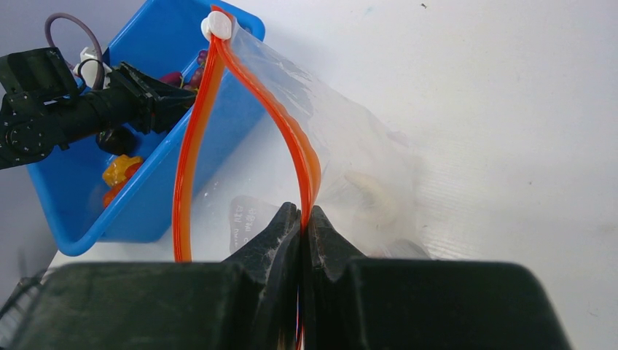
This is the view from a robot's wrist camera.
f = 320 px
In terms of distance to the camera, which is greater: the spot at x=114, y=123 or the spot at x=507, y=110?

The spot at x=114, y=123

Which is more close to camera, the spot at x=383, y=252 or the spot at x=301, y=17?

The spot at x=383, y=252

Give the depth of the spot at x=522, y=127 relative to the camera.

35.4 centimeters

